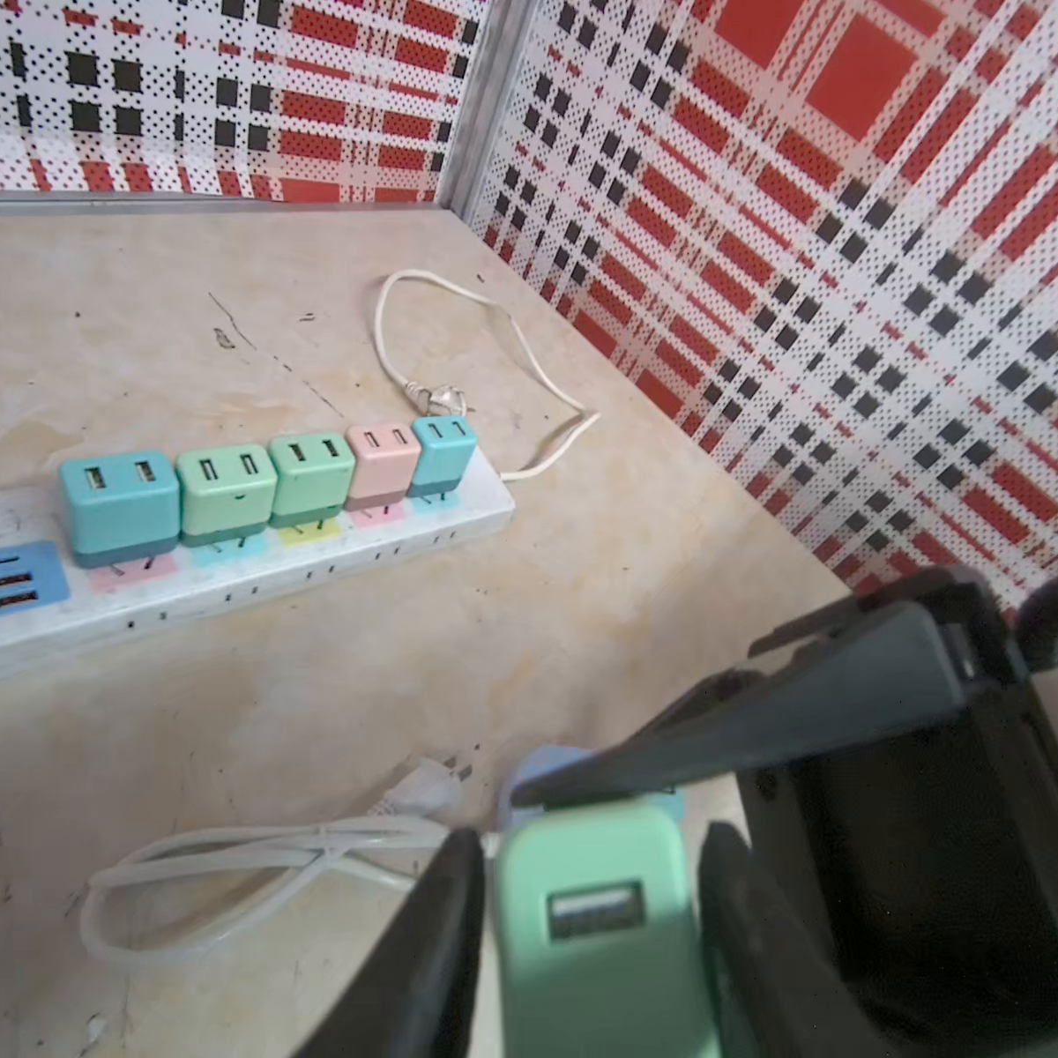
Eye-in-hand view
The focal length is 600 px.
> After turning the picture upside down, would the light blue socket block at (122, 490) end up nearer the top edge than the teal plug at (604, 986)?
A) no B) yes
A
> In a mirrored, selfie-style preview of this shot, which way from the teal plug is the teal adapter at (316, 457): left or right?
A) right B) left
A
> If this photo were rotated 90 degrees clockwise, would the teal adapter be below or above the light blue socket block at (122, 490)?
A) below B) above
A
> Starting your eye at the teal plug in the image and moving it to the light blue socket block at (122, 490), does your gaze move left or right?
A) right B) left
B
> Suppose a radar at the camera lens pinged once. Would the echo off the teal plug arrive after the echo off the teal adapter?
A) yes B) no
B
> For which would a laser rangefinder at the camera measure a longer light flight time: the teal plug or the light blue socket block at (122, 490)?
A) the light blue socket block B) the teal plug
A
